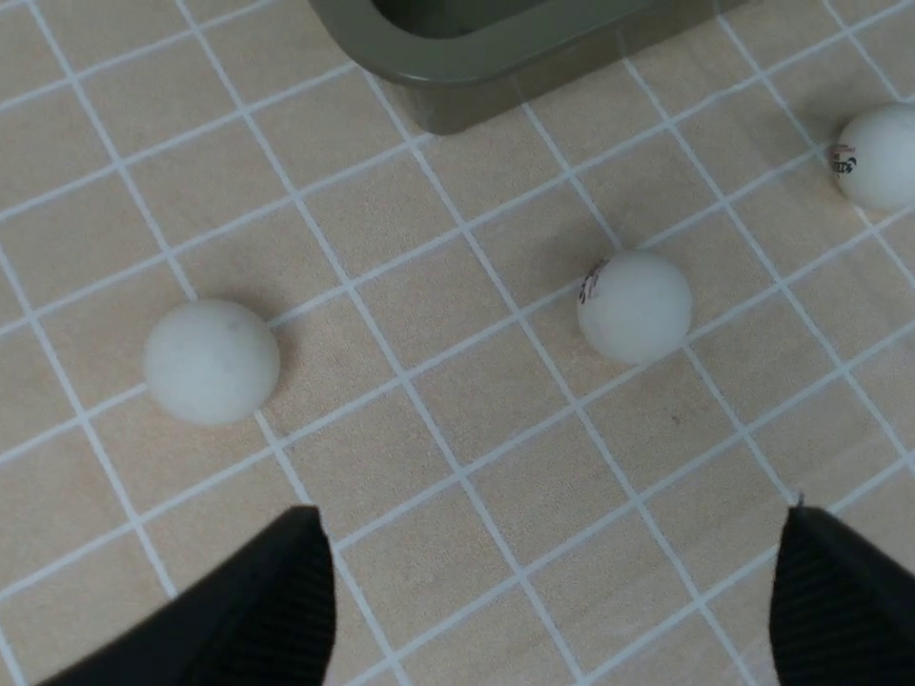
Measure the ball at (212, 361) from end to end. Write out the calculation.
Actual size ~ 3.8 cm
Endpoints: (212, 300), (212, 425)
Size in the image = 425 - 300 = 125 px
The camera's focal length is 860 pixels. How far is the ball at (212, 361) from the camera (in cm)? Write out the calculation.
Depth = focal length * actual size / size in the image = 860 * 3.8 / 125 = 26.1 cm
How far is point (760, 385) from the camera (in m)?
0.32
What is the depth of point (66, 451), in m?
0.28
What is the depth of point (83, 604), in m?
0.26
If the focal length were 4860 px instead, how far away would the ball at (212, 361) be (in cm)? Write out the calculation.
Depth = focal length * actual size / size in the image = 4860 * 3.8 / 125 = 147.7 cm
